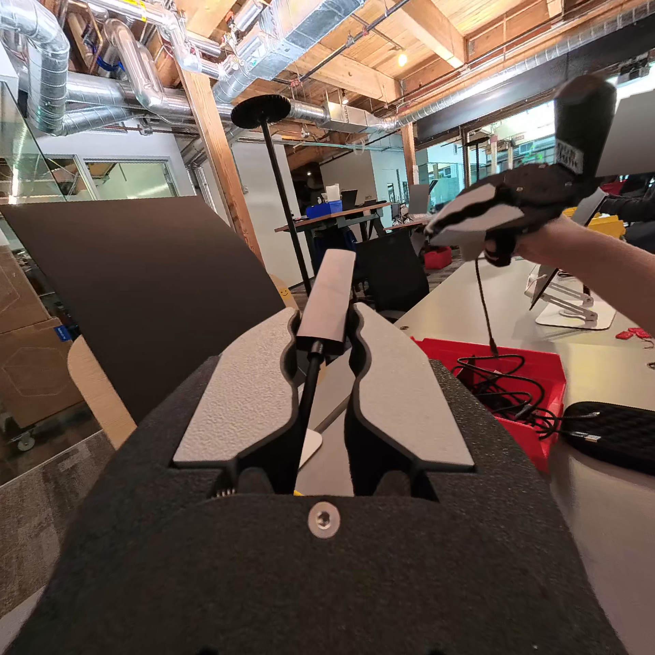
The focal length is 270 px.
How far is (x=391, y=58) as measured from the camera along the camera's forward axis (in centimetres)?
452.5

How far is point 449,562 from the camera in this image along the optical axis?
1.76 inches

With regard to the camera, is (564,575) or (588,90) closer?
(564,575)

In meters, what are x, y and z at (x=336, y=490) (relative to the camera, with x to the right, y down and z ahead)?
(0.015, 0.263, 0.442)

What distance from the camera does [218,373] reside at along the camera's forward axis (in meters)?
0.086

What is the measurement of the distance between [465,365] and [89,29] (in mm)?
3987

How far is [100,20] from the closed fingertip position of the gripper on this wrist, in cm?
400.5

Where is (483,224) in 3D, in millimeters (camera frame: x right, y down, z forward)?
(168, -110, 295)

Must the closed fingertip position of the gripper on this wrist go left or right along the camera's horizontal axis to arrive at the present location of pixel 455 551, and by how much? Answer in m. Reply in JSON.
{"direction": "right", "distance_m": 0.022}

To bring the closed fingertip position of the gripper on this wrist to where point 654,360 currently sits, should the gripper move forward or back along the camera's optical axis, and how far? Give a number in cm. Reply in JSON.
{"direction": "forward", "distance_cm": 41.7}

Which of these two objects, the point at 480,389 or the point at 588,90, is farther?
the point at 480,389

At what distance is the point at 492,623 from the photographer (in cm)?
3.9

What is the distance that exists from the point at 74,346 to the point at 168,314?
0.109 meters

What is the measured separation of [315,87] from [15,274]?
478.7 cm

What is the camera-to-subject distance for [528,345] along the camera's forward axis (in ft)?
2.343

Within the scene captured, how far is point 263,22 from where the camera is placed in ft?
7.572

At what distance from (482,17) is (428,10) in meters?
1.410

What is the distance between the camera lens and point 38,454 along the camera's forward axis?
212.9 centimetres

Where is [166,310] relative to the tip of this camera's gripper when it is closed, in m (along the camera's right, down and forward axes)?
(-0.234, -0.015, 0.257)

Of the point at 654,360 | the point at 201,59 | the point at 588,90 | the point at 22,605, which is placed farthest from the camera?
the point at 201,59

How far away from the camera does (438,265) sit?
475.5 centimetres

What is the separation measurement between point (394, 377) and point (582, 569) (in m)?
0.052

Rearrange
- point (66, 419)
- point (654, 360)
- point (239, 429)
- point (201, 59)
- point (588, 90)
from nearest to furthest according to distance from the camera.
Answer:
point (239, 429), point (588, 90), point (654, 360), point (201, 59), point (66, 419)

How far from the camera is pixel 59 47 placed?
1.814 metres

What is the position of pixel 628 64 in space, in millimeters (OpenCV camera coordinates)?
(4497, -3925, 4109)

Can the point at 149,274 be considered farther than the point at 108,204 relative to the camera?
No

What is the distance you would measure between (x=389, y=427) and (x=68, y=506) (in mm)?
2285
